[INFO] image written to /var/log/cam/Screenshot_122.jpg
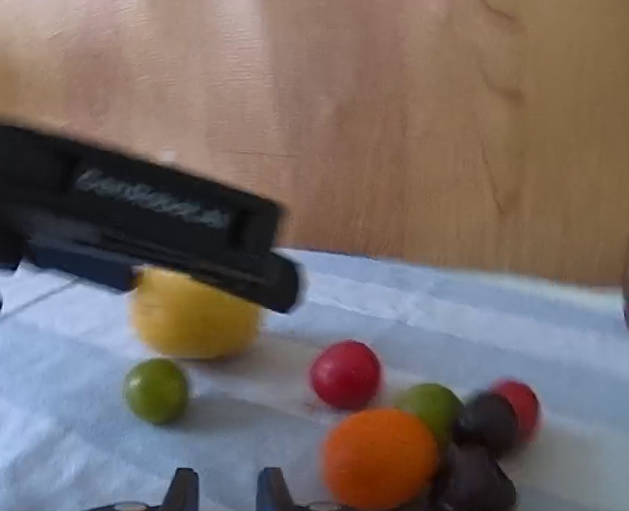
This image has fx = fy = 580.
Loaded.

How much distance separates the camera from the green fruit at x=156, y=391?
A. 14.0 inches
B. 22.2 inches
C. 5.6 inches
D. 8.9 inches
D.
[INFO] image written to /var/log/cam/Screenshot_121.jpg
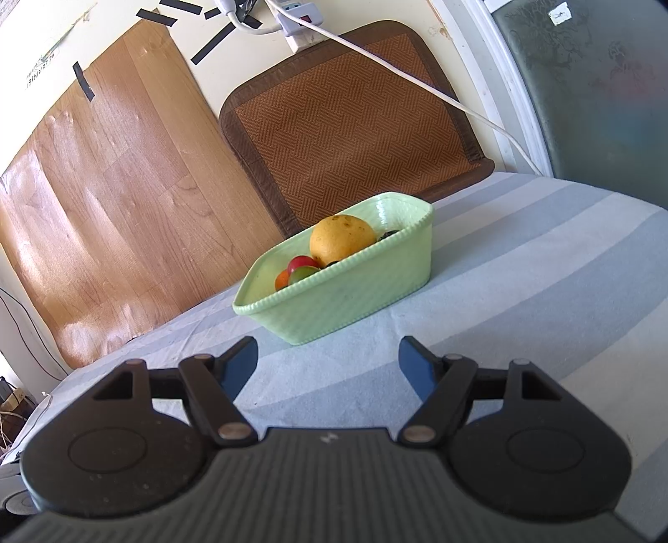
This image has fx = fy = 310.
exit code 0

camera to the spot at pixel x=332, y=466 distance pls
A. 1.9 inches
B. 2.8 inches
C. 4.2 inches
A.
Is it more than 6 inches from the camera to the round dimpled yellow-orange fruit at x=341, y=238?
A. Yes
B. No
A.
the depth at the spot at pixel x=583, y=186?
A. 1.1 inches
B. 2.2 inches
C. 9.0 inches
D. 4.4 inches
C.
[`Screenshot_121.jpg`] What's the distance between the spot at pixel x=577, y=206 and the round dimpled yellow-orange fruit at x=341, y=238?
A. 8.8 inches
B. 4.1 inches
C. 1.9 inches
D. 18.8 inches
A.
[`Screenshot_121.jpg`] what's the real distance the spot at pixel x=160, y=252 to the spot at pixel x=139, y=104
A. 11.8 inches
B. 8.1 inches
A.
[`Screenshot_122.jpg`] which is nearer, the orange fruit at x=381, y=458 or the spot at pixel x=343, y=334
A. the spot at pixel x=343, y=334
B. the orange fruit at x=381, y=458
B.
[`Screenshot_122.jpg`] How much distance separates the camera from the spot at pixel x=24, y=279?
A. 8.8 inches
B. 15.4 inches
B.
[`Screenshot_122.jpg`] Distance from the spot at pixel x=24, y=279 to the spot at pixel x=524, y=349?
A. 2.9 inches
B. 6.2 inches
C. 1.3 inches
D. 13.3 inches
D.
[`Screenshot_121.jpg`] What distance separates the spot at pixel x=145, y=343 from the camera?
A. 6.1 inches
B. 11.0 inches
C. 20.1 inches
C.
